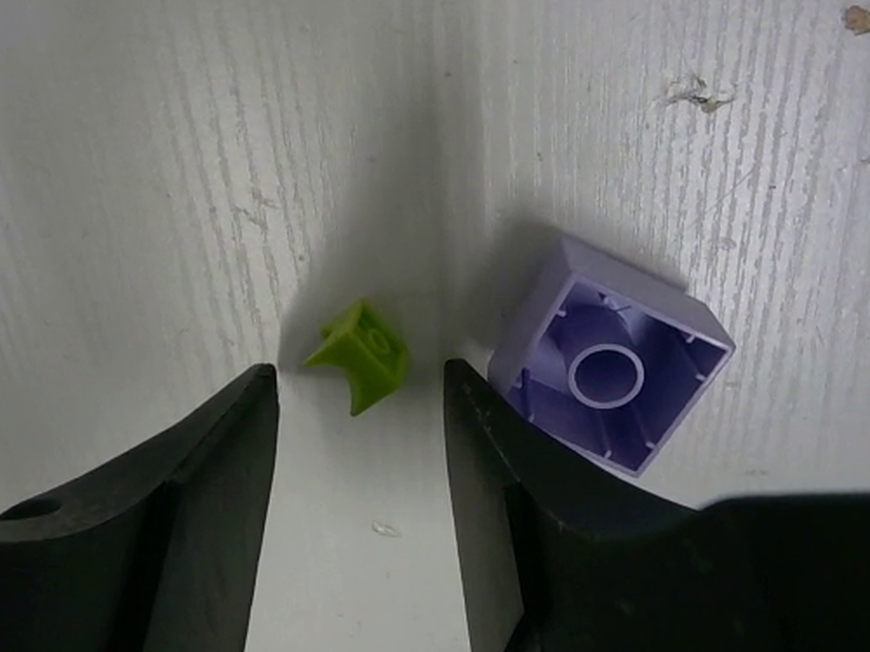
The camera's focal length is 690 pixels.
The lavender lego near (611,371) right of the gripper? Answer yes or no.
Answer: yes
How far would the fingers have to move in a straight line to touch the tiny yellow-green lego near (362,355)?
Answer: 8 millimeters
